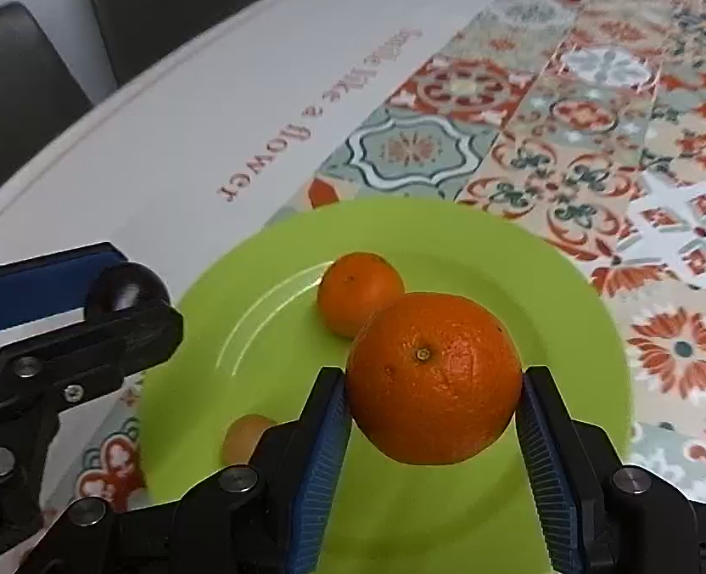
Query: distance from camera to the surface at (106,187)?
Options: 9.7 inches | 15.1 inches
Result: 15.1 inches
Query: distance from camera to the surface at (158,573)?
Options: 2.9 inches | 11.9 inches | 5.8 inches
Result: 2.9 inches
Query: distance from camera to the surface at (571,189)?
Options: 1.5 inches | 3.0 inches | 6.0 inches | 11.9 inches
Result: 11.9 inches
Query: distance from camera to the surface at (451,478)?
Options: 15.4 inches | 8.0 inches
Result: 8.0 inches
